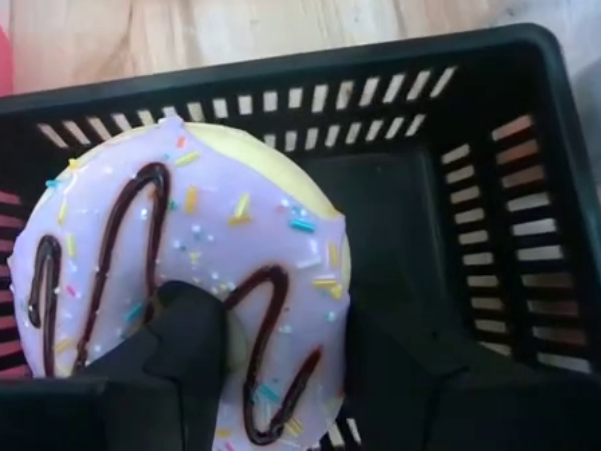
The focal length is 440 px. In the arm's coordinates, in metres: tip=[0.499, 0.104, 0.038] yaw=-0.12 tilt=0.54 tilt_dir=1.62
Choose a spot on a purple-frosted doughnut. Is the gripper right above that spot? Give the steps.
Purple-frosted doughnut: at (193, 270)
Where the gripper would land: (281, 289)
Error right in the image: about -0.018 m
Error up in the image: about 0.004 m
Image right, in the arm's axes = (cos(yaw), sin(yaw)) = (cos(-0.12), sin(-0.12)) = (0.993, -0.120)
Image up, in the arm's axes = (-sin(yaw), cos(yaw)) = (0.120, 0.993)
Move = error right * image right + error up * image up = -0.018 * (0.993, -0.120) + 0.004 * (0.120, 0.993) = (-0.017, 0.006) m
Goal = tip + move = (0.499, 0.104) + (-0.017, 0.006) = (0.482, 0.110) m
Distance to move = sqrt((-0.017)^2 + 0.006^2) = 0.018 m
Lined up (within 0.02 m)? 0.018 < 0.02, so yes
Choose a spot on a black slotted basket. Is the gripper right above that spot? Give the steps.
Black slotted basket: at (479, 197)
Where the gripper would land: (281, 289)
Error right in the image: about 0.061 m
Error up in the image: about 0.028 m
Image right, in the arm's axes = (cos(yaw), sin(yaw)) = (cos(-0.12), sin(-0.12)) = (0.993, -0.120)
Image up, in the arm's axes = (-sin(yaw), cos(yaw)) = (0.120, 0.993)
Move = error right * image right + error up * image up = 0.061 * (0.993, -0.120) + 0.028 * (0.120, 0.993) = (0.064, 0.020) m
Goal = tip + move = (0.499, 0.104) + (0.064, 0.020) = (0.563, 0.124) m
Distance to move = sqrt(0.064^2 + 0.020^2) = 0.067 m
Lined up (within 0.02 m)? 0.067 >= 0.02, so no
